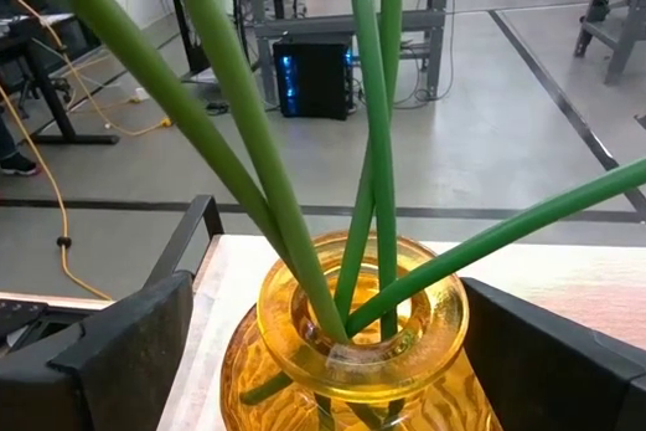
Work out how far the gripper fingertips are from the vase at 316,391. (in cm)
about 3.0 centimetres

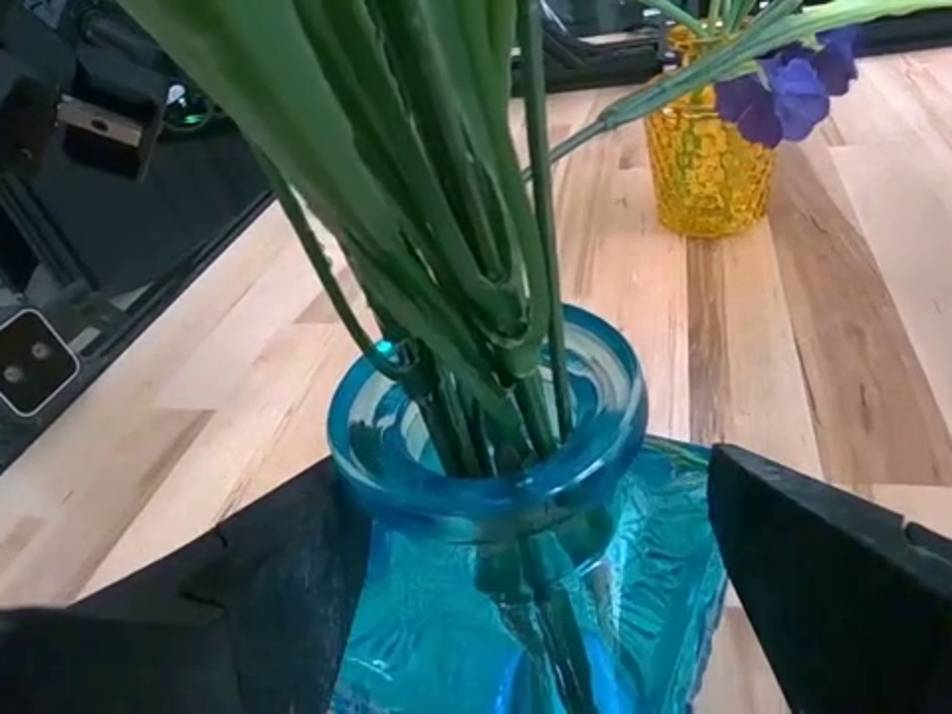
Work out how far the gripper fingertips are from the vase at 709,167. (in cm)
about 26.8 centimetres

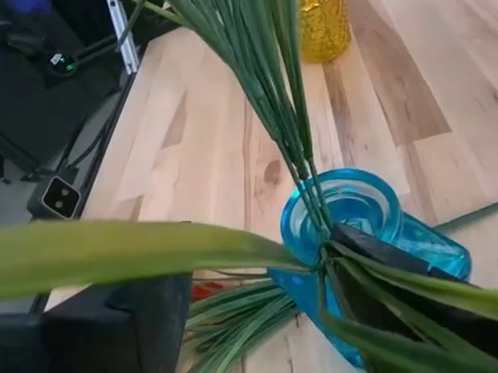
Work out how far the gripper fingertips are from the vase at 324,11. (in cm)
about 33.7 centimetres

